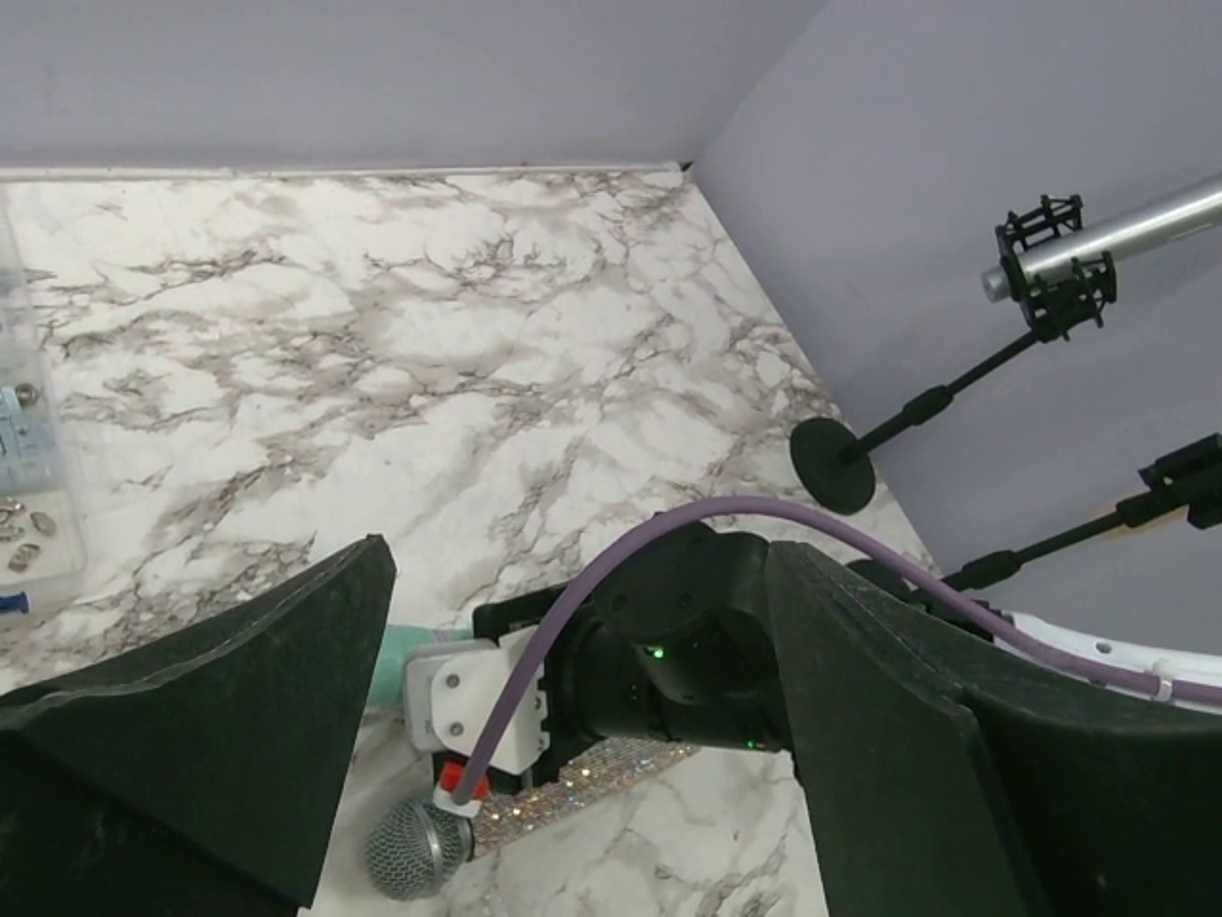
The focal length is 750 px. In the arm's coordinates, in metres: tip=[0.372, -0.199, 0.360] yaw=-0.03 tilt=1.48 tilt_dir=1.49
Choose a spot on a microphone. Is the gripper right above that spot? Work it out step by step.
Microphone: at (417, 845)
Where the gripper would land: (275, 812)
Gap right in the image ≈ 0.064 m
Gap up in the image ≈ -0.016 m
Image right, in the arm's axes = (cos(yaw), sin(yaw)) = (cos(-0.03), sin(-0.03)) = (1.000, -0.030)
Image up, in the arm's axes = (-sin(yaw), cos(yaw)) = (0.030, 1.000)
Move = gap right × image right + gap up × image up = 0.064 × (1.000, -0.030) + (-0.016) × (0.030, 1.000) = (0.064, -0.018) m
New position = tip + move = (0.372, -0.199) + (0.064, -0.018) = (0.436, -0.217) m
Length of the move = √(0.064² + (-0.018)²) = 0.066 m
Lined up (within 0.02 m)? 0.066 ≥ 0.02, so no
